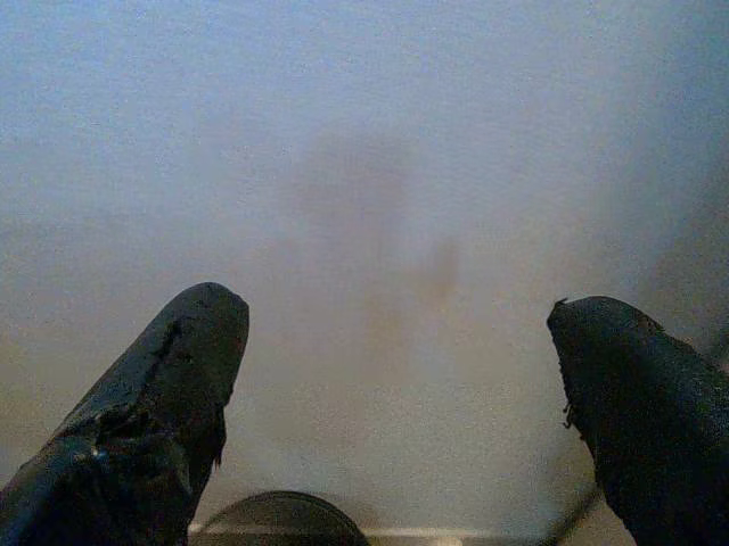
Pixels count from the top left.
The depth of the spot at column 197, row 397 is 0.070 metres.
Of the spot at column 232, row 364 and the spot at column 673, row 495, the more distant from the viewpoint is the spot at column 232, row 364.
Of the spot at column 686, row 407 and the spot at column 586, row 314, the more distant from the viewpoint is the spot at column 586, row 314.
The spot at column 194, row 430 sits 0.069 metres from the camera.
